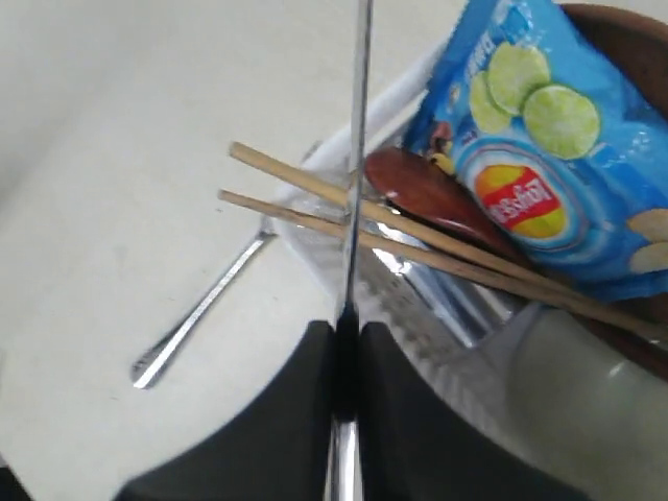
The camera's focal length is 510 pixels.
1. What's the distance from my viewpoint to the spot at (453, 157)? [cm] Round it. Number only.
23
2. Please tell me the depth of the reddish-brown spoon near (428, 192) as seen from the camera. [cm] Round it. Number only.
23
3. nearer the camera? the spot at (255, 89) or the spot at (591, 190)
spot at (591, 190)
